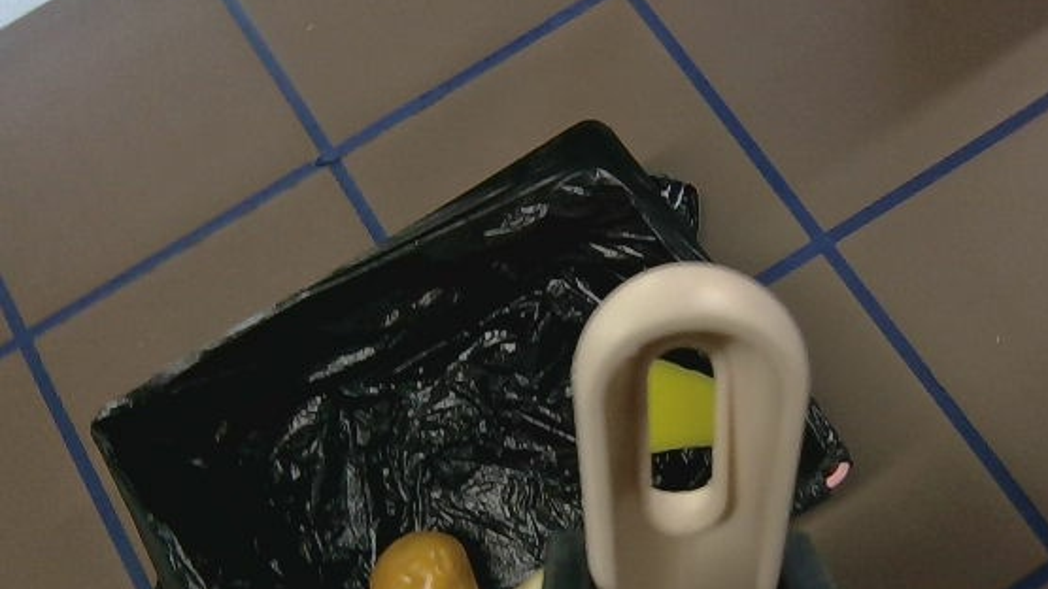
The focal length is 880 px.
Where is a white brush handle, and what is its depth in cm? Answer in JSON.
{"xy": [682, 561], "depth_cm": 14.5}
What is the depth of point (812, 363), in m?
0.545
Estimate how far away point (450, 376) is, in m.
0.541
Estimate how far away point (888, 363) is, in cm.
54.1
